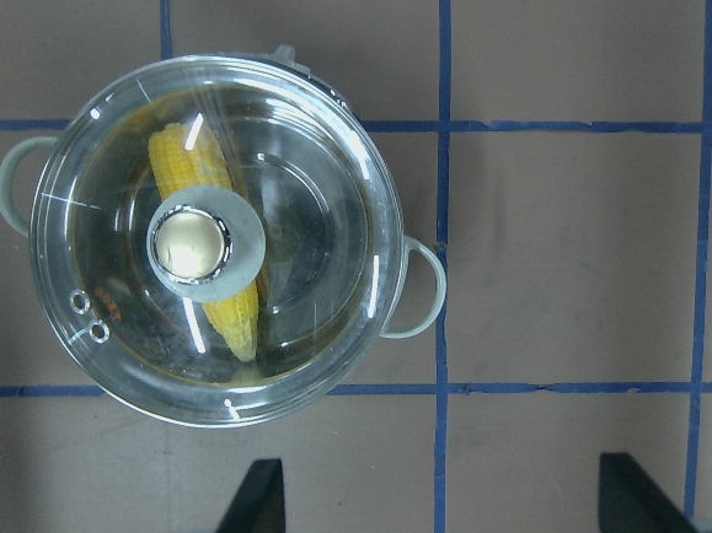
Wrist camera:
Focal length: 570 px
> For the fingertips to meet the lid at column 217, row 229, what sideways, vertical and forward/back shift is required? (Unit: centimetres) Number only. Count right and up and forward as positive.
-11.0, +6.1, +16.1
